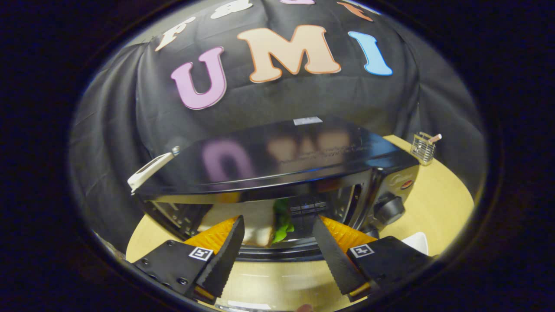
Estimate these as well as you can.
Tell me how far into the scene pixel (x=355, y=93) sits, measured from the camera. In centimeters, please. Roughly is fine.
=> 47 centimeters
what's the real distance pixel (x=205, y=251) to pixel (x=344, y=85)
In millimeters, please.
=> 651 millimeters
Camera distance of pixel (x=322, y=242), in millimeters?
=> 101 millimeters
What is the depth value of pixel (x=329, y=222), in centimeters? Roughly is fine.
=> 12 centimeters
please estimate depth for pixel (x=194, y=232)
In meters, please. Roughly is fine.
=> 0.19 meters
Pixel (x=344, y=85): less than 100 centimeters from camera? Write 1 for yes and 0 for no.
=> 1
